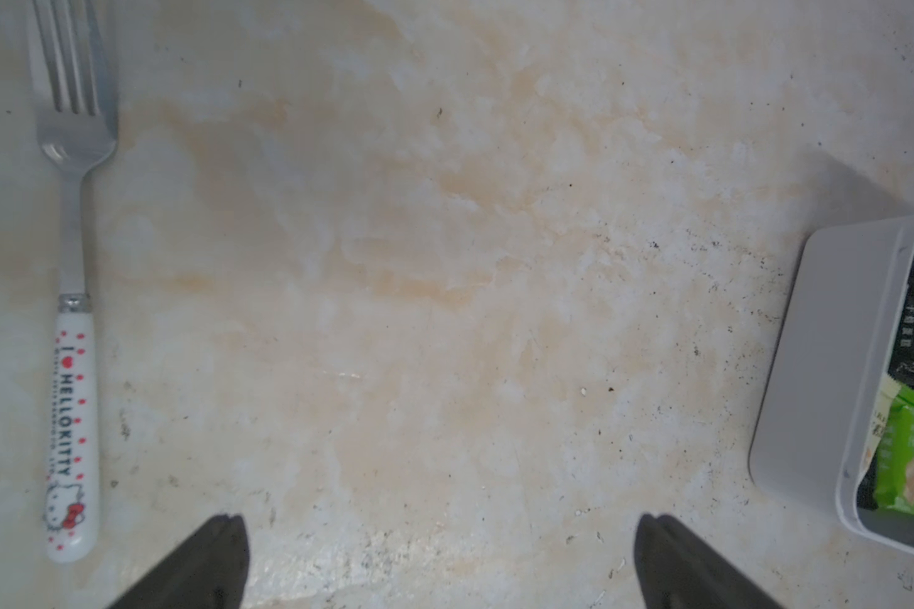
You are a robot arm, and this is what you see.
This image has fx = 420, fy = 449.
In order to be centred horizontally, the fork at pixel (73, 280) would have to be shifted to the right.
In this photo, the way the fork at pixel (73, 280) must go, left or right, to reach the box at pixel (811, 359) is right.
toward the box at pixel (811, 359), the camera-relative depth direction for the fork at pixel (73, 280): farther
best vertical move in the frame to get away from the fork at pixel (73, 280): down
